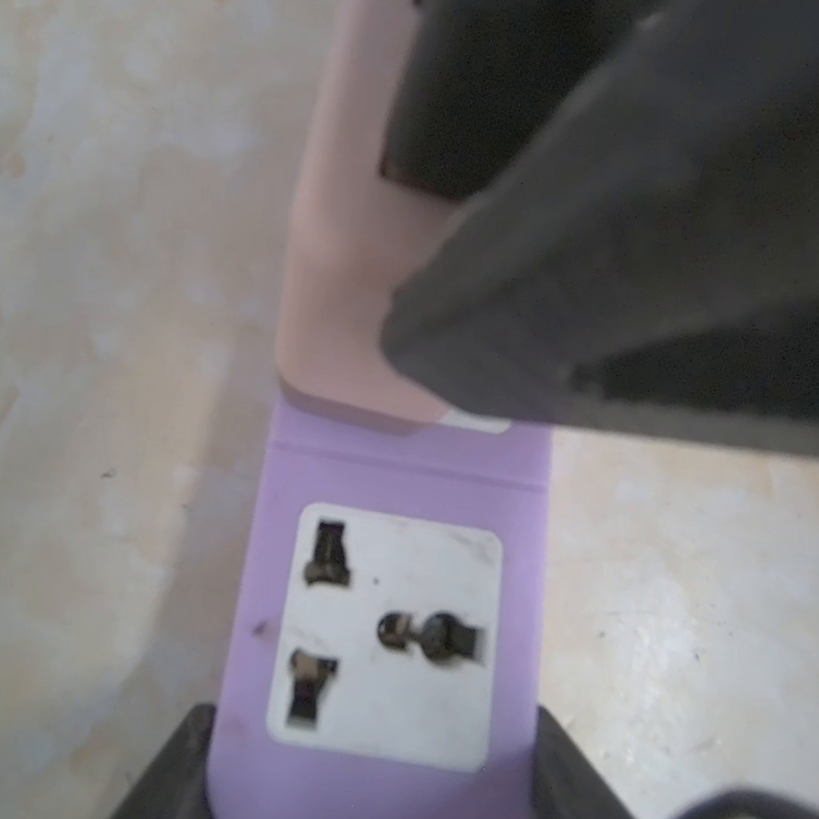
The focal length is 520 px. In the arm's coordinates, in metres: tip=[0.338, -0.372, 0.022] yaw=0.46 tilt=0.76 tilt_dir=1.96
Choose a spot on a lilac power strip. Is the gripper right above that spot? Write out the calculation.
Lilac power strip: pixel (347, 787)
Going straight down, the gripper lands at: (343, 700)
Gap right in the picture: about -0.001 m
Gap up in the picture: about -0.005 m
Picture right, in the arm's axes = (cos(yaw), sin(yaw)) = (cos(0.46), sin(0.46)) = (0.896, 0.444)
Picture up, in the arm's axes = (-sin(yaw), cos(yaw)) = (-0.444, 0.896)
Move = gap right * picture right + gap up * picture up = -0.001 * (0.896, 0.444) + (-0.005) * (-0.444, 0.896) = (0.001, -0.005) m
New position = tip + move = (0.338, -0.372) + (0.001, -0.005) = (0.339, -0.377) m
Length of the move = sqrt(0.001^2 + (-0.005)^2) = 0.005 m
Lined up (within 0.02 m)? 0.005 < 0.02, so yes
